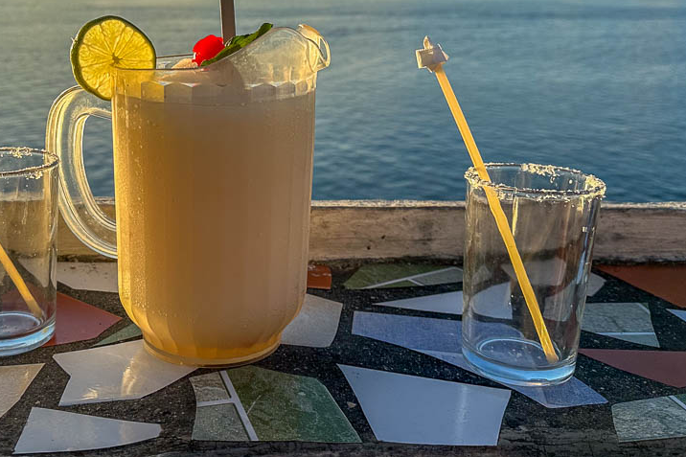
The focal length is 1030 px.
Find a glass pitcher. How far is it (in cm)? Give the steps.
Position in the image: (204, 194)
Edge pixels: (191, 363), (214, 62)
Span in pixels = sqrt((214 - 191)**2 + (363 - 62)**2) = 302 px
Real span ~ 17.6 cm
Distance = focal length * real span / span in pixels = 1030 * 17.6 / 302 = 60.0 cm
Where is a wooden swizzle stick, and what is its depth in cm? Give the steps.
Position in the image: (502, 221)
Edge pixels: (426, 37), (555, 359)
Span in pixels = sqrt((555 - 426)**2 + (359 - 37)**2) = 347 px
Real span ~ 21.0 cm
Distance = focal length * real span / span in pixels = 1030 * 21.0 / 347 = 62.3 cm
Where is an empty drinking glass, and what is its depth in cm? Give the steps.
Position in the image: (546, 264)
Edge pixels: (516, 384), (539, 166)
Span in pixels = sqrt((539 - 516)**2 + (384 - 166)**2) = 219 px
Real span ~ 13.3 cm
Distance = focal length * real span / span in pixels = 1030 * 13.3 / 219 = 62.6 cm
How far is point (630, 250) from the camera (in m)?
0.80
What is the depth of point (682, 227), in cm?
79.2
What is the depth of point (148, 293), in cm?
61.6
